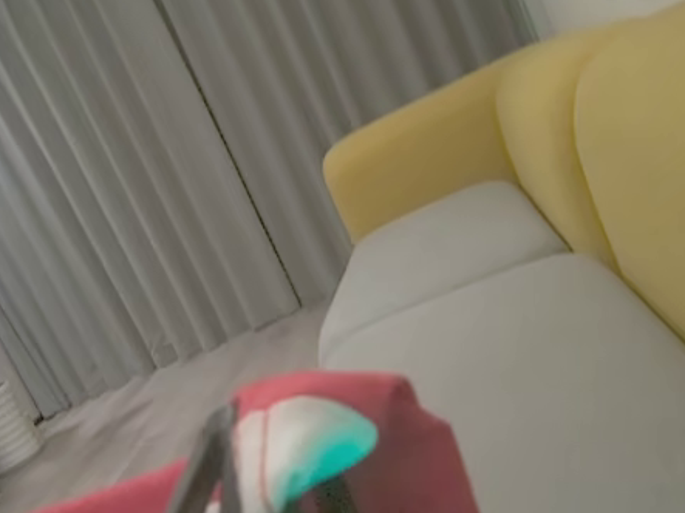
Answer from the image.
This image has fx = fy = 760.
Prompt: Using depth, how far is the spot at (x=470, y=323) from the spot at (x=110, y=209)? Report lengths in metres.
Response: approximately 3.0 meters

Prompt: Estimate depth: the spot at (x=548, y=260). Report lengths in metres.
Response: approximately 1.5 meters

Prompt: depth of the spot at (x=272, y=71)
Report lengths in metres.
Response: approximately 3.8 meters

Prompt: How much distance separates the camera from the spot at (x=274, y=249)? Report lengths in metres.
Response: approximately 3.9 meters

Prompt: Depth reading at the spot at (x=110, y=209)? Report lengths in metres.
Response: approximately 3.9 meters

